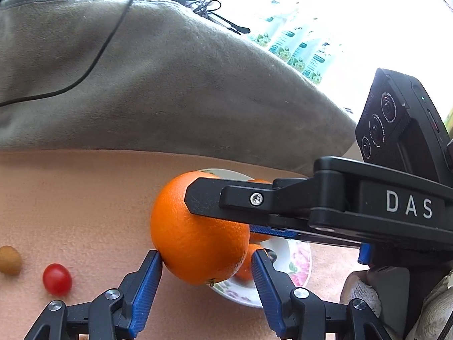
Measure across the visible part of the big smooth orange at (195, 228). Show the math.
Real size ~ 6.5 cm
Edges: (166, 184), (228, 278)
Size in pixels = sqrt((228 - 166)**2 + (278 - 184)**2) = 113 px
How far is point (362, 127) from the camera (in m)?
0.121
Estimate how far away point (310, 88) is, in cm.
24.8
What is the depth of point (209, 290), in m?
0.181
